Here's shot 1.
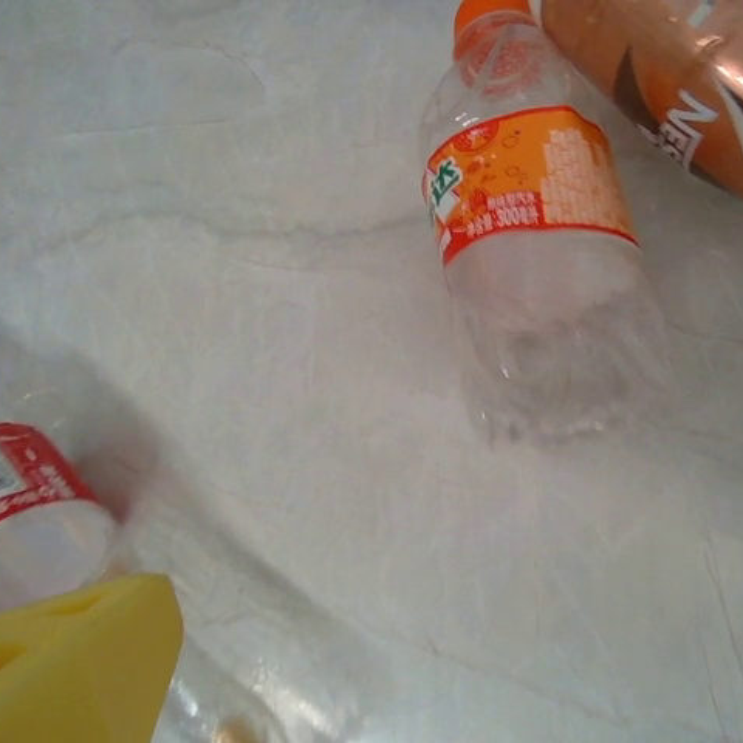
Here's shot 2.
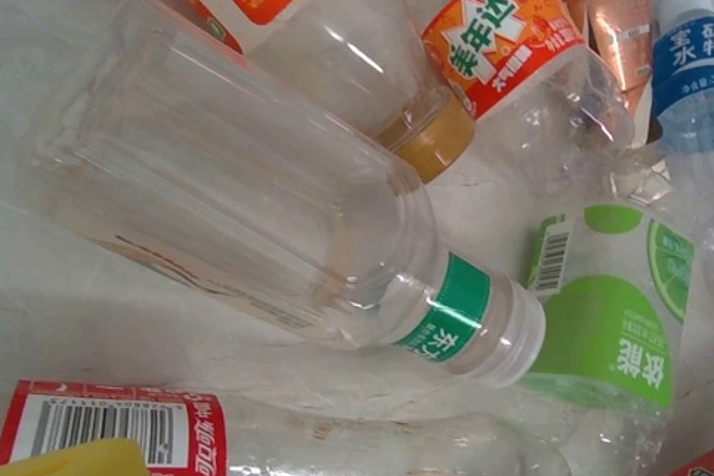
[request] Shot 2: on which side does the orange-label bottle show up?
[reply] right
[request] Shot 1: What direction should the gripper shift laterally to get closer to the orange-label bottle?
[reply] right
